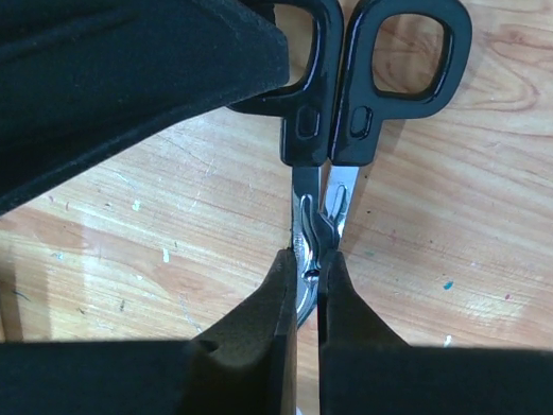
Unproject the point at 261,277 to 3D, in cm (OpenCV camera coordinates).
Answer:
(-0.5, 2.4, 16.2)

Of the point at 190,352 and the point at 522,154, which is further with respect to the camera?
the point at 522,154

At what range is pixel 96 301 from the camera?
18.4 centimetres

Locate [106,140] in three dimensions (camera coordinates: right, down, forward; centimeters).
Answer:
(-3.2, -1.3, 9.1)

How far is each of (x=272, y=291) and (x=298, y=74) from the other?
0.190 ft

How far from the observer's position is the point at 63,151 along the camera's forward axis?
0.089 m

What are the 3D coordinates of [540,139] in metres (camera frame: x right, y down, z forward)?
(0.073, -0.019, 0.118)

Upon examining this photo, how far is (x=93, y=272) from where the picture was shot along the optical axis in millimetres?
176

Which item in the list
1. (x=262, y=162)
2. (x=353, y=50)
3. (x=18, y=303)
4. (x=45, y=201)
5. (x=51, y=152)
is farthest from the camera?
(x=18, y=303)

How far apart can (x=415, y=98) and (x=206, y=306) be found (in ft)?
0.351

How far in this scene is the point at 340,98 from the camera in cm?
11.7

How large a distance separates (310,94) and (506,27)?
0.052 m

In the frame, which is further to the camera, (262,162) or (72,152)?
(262,162)

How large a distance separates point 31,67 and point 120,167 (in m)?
0.070

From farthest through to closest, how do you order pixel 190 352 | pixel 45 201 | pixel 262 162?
pixel 45 201, pixel 262 162, pixel 190 352

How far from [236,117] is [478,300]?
0.329 feet

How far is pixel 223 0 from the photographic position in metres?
0.087

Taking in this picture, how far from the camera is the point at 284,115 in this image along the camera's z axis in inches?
4.68

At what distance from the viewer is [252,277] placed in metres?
0.163

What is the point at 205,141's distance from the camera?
14.0 cm

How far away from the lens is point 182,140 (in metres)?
0.141

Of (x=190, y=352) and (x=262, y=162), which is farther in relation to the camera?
(x=262, y=162)

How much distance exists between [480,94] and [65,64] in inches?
3.80
